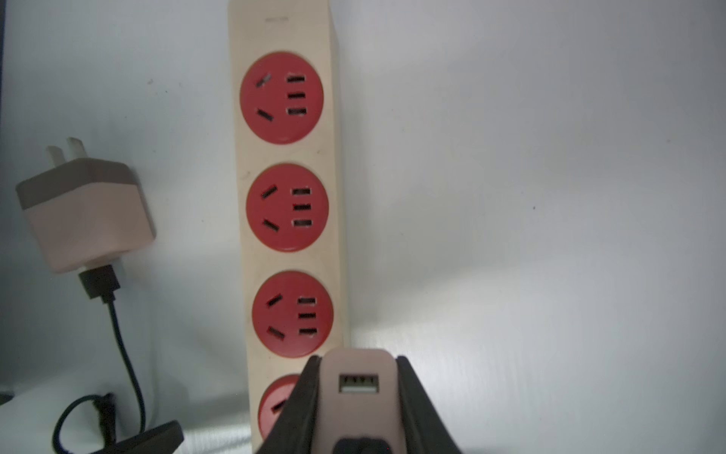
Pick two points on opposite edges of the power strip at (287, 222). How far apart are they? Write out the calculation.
Actual size ~ 4.7 cm
Endpoints: (240, 225), (342, 219)
Size in pixels = sqrt((342 - 240)**2 + (225 - 219)**2) = 102 px
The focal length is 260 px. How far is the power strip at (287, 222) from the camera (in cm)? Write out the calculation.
Depth = focal length * actual size / size in pixels = 260 * 4.7 / 102 = 12.0 cm
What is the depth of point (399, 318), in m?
0.14
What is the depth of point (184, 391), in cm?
15.1
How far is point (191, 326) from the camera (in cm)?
14.9
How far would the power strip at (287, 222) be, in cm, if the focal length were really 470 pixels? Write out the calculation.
Depth = focal length * actual size / size in pixels = 470 * 4.7 / 102 = 21.7 cm
